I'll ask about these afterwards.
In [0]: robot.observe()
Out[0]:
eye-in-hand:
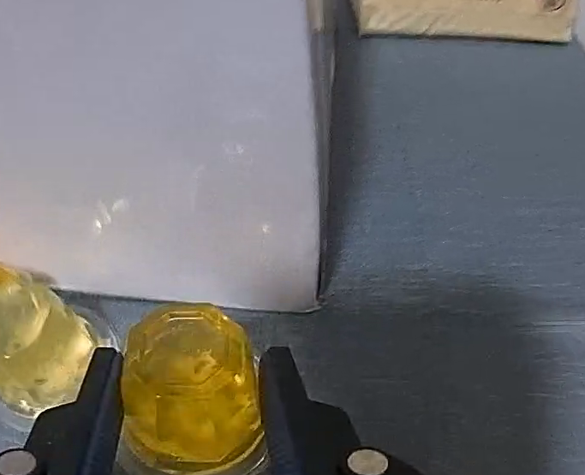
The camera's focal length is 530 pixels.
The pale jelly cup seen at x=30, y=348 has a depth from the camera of 12.5 centimeters.
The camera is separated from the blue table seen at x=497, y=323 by 15.9 centimeters.
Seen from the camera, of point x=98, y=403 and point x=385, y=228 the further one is point x=385, y=228.
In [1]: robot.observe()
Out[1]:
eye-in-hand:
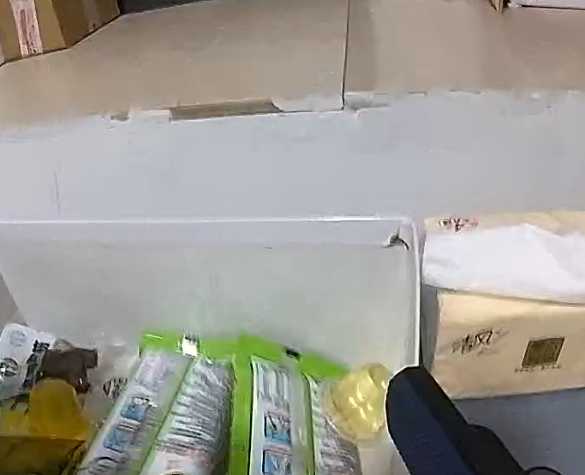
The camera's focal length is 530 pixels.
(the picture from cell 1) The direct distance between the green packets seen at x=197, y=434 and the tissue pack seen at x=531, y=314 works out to 18.7 centimeters.
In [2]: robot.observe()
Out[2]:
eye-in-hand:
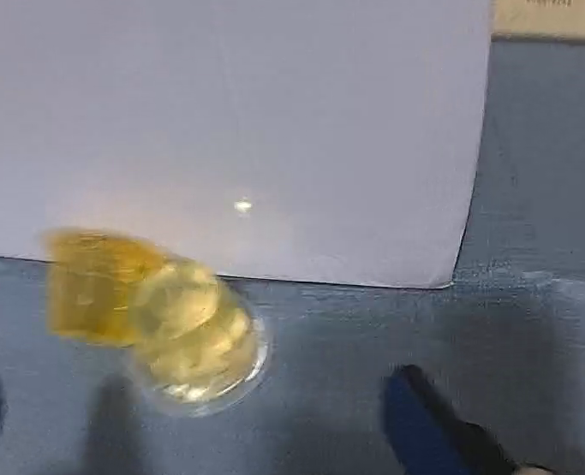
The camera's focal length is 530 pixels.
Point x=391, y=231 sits 15.3 centimeters from the camera.
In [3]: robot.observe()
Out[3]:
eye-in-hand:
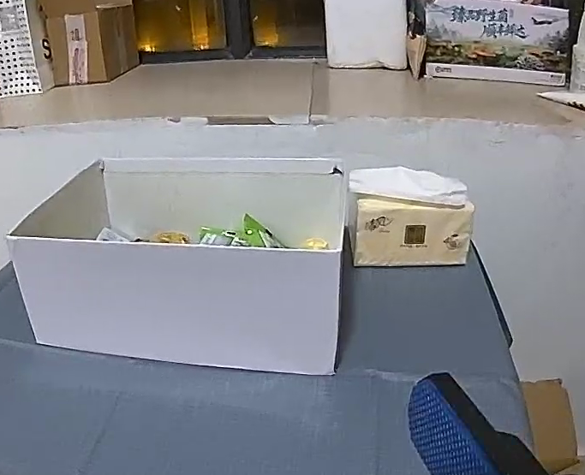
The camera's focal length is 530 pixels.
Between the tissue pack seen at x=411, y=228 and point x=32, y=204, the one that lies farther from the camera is point x=32, y=204.
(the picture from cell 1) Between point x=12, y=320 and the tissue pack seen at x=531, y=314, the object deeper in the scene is point x=12, y=320.
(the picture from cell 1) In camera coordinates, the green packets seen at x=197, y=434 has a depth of 26.2 centimeters.
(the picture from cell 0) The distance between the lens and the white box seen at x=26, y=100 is 10.4 centimeters.
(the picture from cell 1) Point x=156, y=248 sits 29.5 centimeters from the camera.
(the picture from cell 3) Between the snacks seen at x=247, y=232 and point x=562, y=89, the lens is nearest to the snacks seen at x=247, y=232.
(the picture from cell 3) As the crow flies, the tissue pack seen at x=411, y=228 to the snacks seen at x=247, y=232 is 18.0 centimeters.
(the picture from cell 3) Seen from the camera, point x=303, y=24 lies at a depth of 117.7 centimeters.
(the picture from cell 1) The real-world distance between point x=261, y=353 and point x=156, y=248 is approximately 8.6 centimeters.
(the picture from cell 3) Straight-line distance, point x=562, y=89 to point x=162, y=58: 90.7 centimeters.
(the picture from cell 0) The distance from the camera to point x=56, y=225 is 13.8 centimeters.
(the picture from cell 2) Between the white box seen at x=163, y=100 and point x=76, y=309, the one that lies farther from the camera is point x=76, y=309.
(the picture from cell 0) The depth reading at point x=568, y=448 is 13.0 centimeters.
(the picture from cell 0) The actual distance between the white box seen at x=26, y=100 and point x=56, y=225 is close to 4.4 centimeters.
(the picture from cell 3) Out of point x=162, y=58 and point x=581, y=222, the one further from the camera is point x=162, y=58.
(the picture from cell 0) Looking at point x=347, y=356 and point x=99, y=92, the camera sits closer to point x=99, y=92.
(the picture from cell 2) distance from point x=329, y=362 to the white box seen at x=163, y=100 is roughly 9.1 centimeters
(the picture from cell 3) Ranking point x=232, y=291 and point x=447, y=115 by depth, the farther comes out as point x=447, y=115.
